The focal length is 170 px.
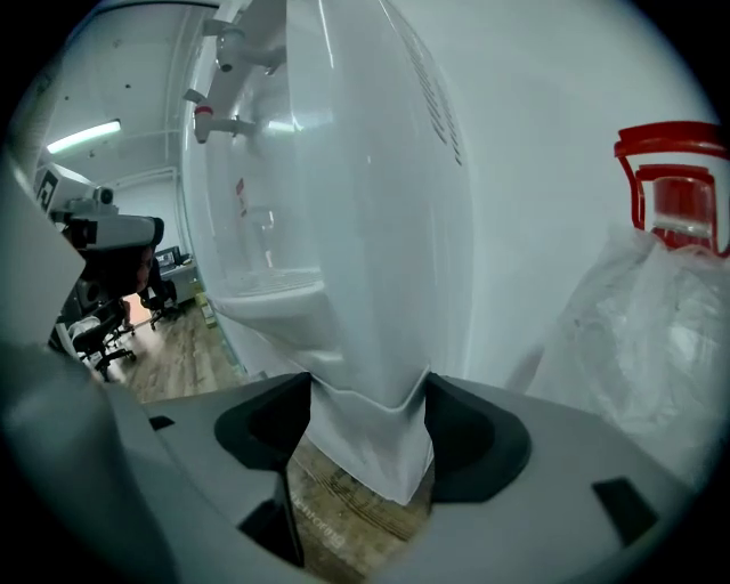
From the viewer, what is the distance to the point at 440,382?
71 millimetres

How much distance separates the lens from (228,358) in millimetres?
783

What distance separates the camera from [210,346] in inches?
36.78
